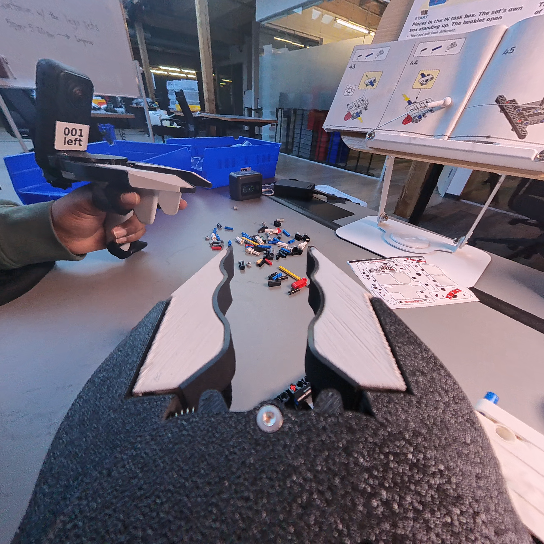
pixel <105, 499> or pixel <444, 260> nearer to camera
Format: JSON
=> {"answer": "pixel <105, 499>"}
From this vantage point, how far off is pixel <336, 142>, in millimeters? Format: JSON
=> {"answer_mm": 4600}
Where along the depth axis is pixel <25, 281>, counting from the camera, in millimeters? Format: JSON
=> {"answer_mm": 268}
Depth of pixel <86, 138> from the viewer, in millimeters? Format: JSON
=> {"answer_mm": 274}
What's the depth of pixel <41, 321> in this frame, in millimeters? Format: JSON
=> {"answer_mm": 235}
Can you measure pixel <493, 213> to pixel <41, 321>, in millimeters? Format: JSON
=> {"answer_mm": 3857}
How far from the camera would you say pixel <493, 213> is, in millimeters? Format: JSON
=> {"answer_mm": 2705}
